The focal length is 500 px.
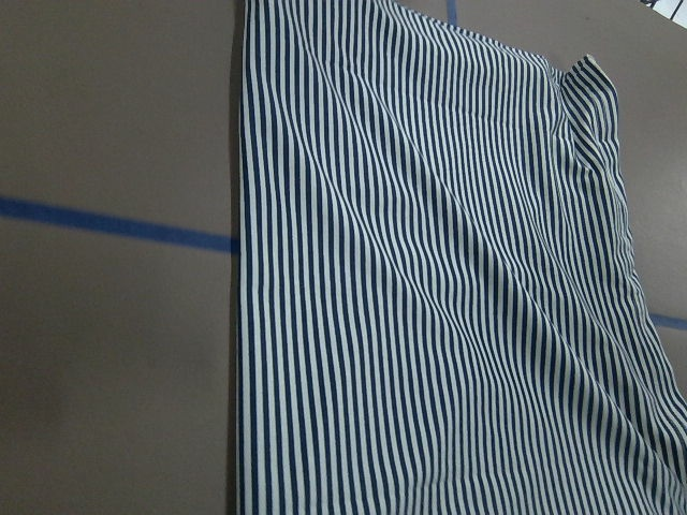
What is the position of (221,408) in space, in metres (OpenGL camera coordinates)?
(-0.059, -0.071, -0.240)

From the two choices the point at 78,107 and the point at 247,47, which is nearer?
the point at 78,107

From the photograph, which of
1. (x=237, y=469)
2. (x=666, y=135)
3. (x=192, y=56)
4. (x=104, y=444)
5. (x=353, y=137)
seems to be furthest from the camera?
(x=666, y=135)

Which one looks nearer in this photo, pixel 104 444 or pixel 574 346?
pixel 104 444

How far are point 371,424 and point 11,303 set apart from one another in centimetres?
18.5

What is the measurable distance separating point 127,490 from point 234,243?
0.126 meters

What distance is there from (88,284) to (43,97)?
9.8cm

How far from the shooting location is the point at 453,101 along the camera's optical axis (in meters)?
0.387

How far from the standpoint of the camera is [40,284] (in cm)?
22.1

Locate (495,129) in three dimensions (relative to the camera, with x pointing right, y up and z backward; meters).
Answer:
(0.122, 0.106, -0.404)

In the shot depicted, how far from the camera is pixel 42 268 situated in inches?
8.79

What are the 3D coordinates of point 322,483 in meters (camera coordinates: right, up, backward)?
(-0.011, -0.113, -0.252)

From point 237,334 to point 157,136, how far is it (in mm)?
114

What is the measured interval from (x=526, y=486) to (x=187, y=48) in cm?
34.2

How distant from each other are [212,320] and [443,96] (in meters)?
0.250

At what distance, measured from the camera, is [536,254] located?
0.384m

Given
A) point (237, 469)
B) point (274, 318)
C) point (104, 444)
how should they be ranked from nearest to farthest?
point (104, 444), point (237, 469), point (274, 318)

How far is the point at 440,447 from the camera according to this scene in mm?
297

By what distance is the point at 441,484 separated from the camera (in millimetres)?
291

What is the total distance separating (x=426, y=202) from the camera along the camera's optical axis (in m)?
0.346

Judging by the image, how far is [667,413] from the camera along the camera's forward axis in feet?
1.265

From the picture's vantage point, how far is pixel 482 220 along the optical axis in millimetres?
369

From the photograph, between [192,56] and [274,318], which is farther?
[192,56]
